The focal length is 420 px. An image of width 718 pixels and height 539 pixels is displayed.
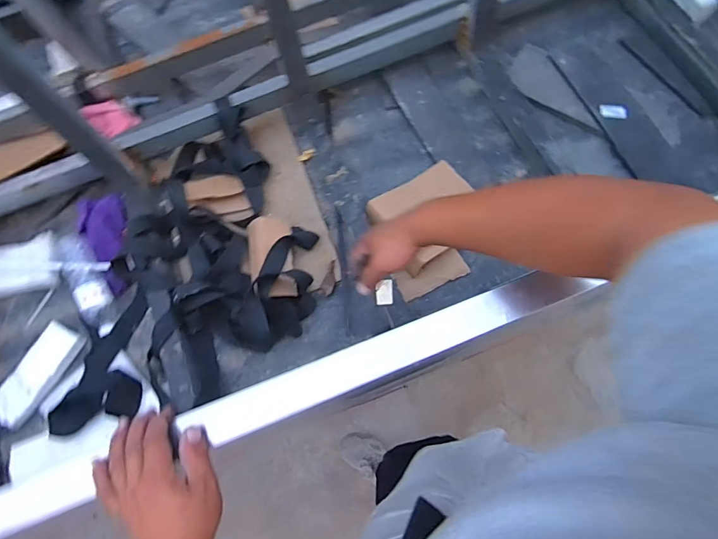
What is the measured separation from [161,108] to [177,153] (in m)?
0.176

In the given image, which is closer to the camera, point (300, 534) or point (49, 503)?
point (49, 503)

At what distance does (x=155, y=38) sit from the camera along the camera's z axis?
1097 millimetres

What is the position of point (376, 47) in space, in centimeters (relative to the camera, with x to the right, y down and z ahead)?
(4.0, -49.1, 93.9)

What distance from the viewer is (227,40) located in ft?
3.418

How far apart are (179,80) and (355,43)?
470 millimetres

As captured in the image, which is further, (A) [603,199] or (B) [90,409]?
(B) [90,409]

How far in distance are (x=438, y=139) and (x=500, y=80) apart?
182 millimetres

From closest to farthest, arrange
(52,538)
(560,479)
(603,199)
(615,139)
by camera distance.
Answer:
(560,479), (603,199), (615,139), (52,538)

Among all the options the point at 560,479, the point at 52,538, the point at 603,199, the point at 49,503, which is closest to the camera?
the point at 560,479

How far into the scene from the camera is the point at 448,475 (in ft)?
1.548

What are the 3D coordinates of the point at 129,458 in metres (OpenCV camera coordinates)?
(-0.246, 0.202, 0.446)

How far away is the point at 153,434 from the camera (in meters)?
0.456

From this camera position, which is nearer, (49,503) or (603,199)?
(603,199)

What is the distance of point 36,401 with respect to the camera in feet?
2.693

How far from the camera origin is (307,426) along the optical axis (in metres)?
1.435

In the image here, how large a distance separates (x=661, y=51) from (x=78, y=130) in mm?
1270

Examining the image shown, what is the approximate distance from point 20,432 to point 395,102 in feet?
3.456

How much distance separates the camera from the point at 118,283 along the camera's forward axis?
35.78 inches

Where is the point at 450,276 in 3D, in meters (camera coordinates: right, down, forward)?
(0.191, 0.016, 0.866)

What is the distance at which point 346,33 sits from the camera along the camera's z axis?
0.942 meters

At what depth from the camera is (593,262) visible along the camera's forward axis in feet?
1.235

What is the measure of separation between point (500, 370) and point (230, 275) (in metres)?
1.057
